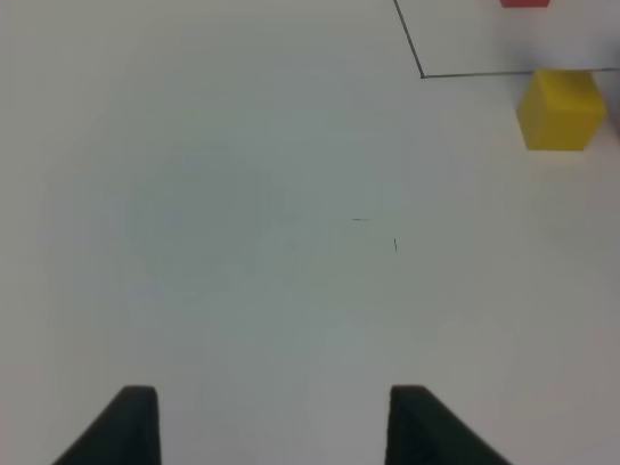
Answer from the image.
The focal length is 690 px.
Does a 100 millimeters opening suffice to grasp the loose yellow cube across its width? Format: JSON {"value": true}
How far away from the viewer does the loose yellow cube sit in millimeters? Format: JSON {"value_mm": 386}
